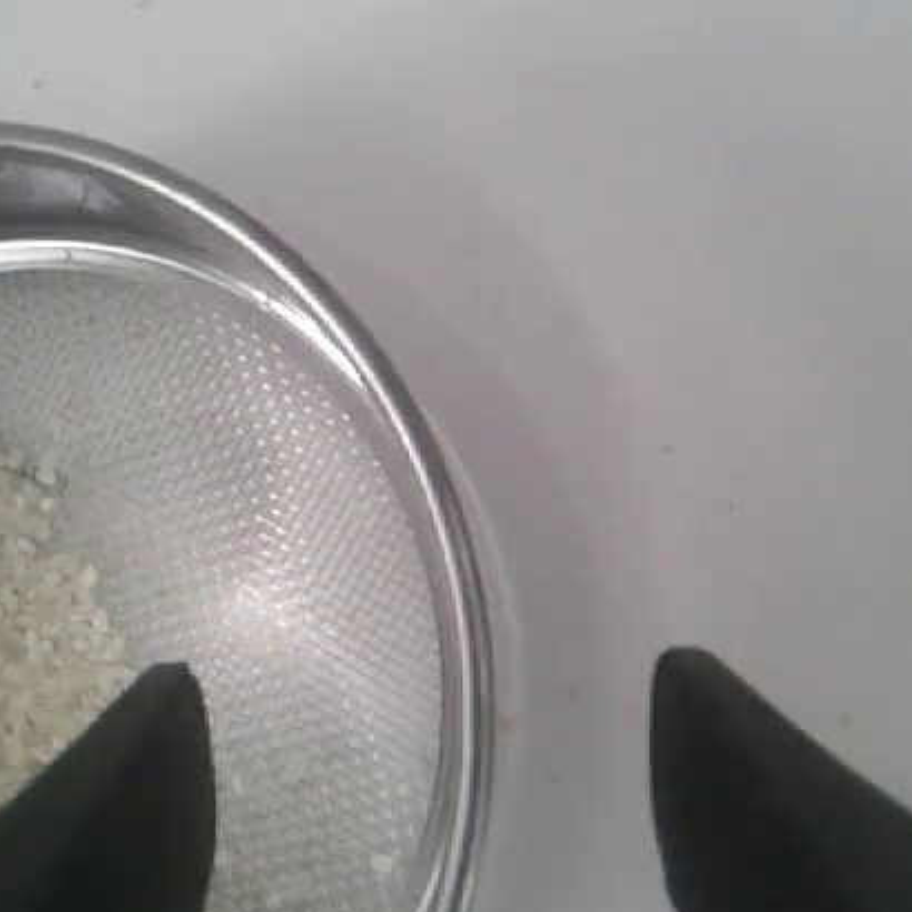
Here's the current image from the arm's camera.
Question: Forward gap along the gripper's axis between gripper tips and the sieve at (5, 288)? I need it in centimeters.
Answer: 13.0 centimeters

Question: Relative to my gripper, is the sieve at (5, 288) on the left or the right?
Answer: left

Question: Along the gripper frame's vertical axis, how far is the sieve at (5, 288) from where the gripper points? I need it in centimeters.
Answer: up by 2.9 centimeters

